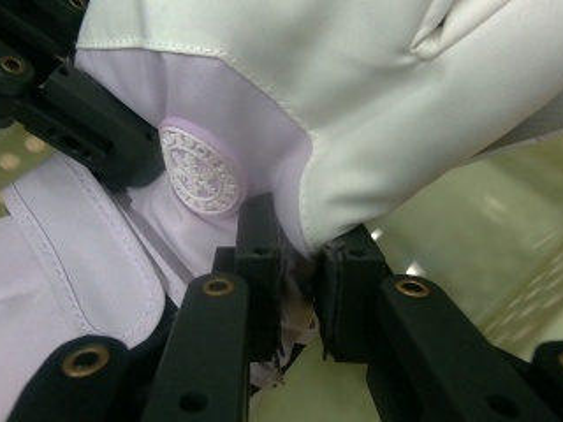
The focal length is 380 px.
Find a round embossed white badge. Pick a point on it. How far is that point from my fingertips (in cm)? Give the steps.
Where the fingertips would meet: pixel (284, 240), depth: about 11.2 cm
Round embossed white badge: pixel (204, 180), depth: about 9.5 cm
Ahead = object depth - fingertip depth = 9.5 - 11.2 = -1.7 cm
Right of the fingertips: about -2.1 cm
Down from the fingertips: about -1.6 cm
Distance = sqrt(ahead^2 + right^2 + down^2) = sqrt((-1.7)^2 + (-2.1)^2 + (-1.6)^2) = 3.1 cm
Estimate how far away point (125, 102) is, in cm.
9.6
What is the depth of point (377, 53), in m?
0.065
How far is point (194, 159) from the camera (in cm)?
9.0
